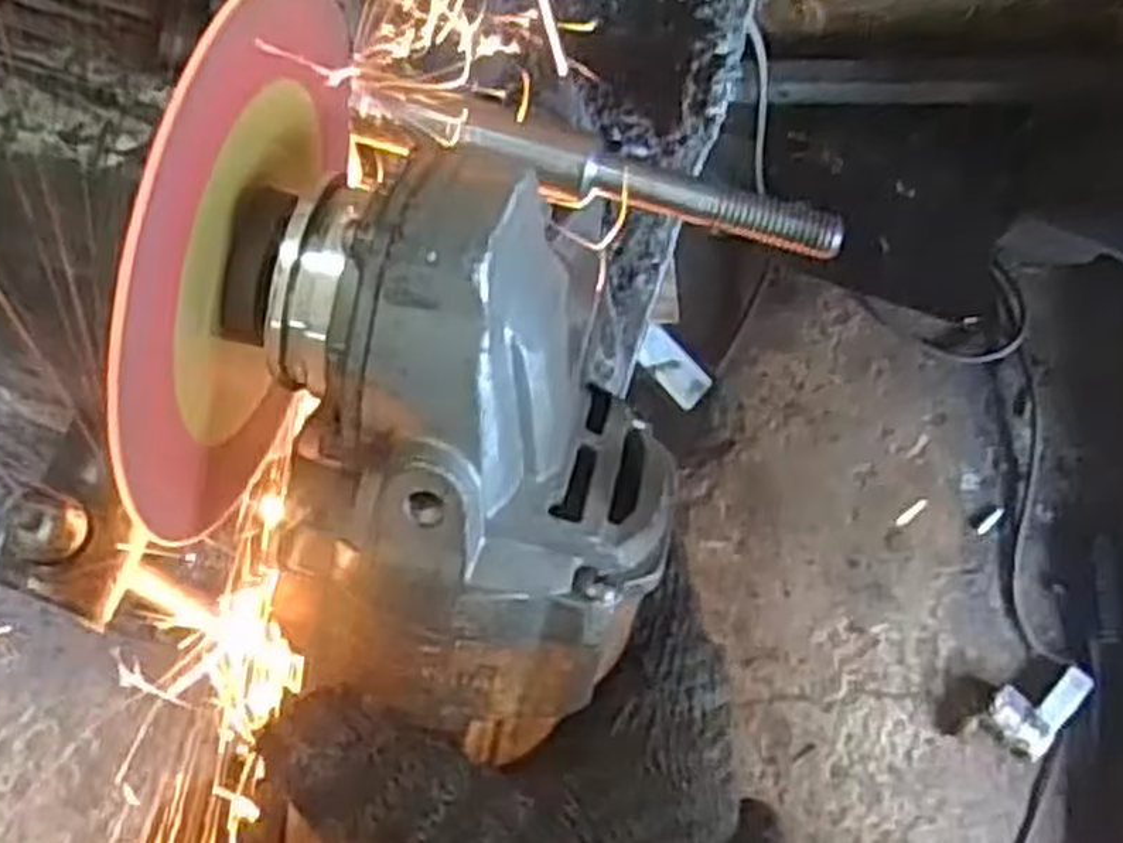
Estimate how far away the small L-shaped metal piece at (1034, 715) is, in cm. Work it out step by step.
Edge pixels: (1072, 664), (1008, 748)
Actual size ≈ 11.9 cm
Apparent size = √((1072 - 1008)² + (748 - 664)²) = 106 px
Focal length ≈ 1110 px
Depth = focal length × actual size / apparent size = 1110 × 11.9 / 106 = 124.6 cm
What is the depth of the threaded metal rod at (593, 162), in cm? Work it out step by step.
Edge pixels: (352, 94), (837, 252)
Actual size ≈ 10.7 cm
Apparent size = √((837 - 352)² + (252 - 94)²) = 510 px
Depth = focal length × actual size / apparent size = 1110 × 10.7 / 510 = 23.3 cm
